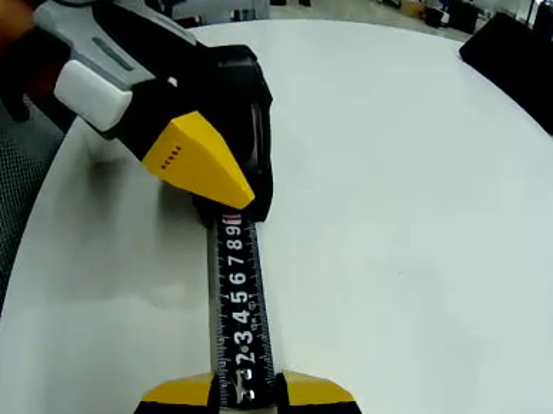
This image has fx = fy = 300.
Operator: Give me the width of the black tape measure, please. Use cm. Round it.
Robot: 2
